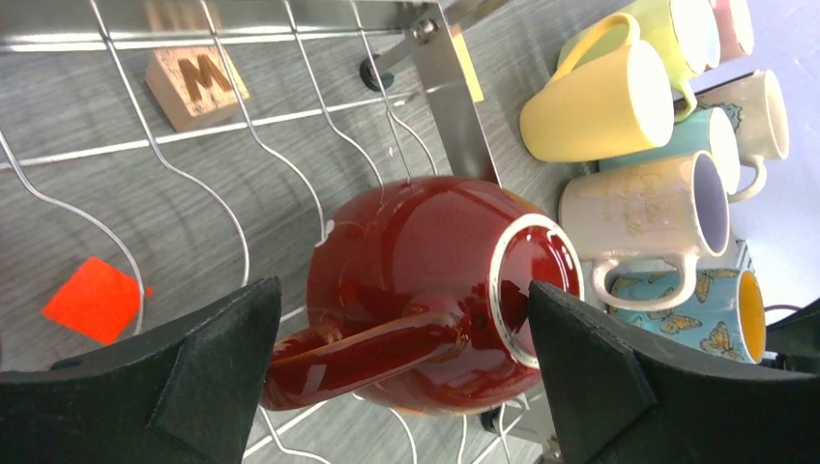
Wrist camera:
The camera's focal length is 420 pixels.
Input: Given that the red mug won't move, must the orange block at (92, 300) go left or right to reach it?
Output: Right
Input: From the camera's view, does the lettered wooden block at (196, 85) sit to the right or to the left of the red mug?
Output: Left
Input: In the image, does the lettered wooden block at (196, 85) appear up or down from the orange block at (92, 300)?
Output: Up
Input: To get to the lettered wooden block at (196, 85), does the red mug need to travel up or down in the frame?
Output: Up
